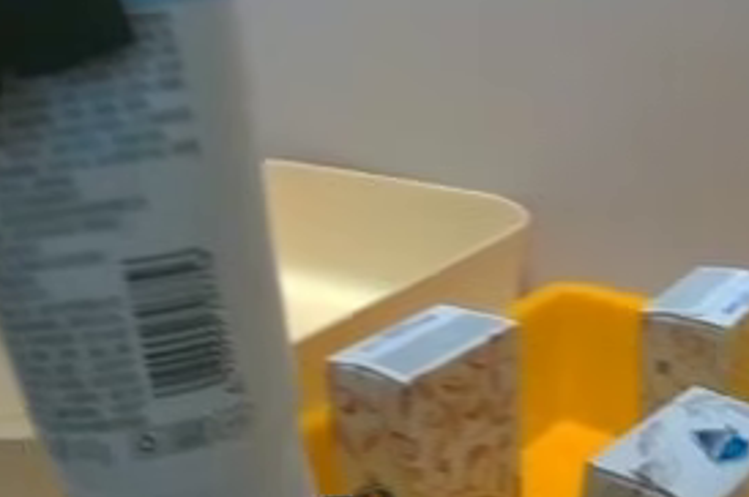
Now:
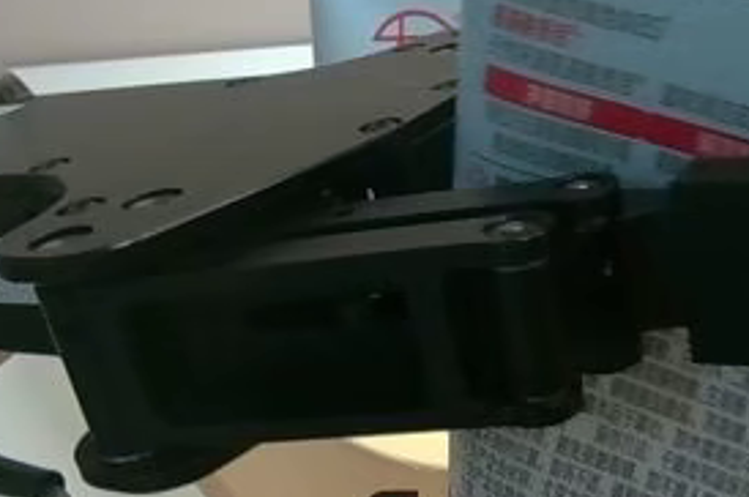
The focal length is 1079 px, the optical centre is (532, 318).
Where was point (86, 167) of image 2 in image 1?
out of view
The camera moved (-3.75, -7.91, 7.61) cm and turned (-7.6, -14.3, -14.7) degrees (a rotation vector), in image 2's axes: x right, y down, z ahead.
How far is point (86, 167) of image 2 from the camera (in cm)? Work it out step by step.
Match in image 1: out of view, so can't triangulate
Depth ≈ 12.3 cm
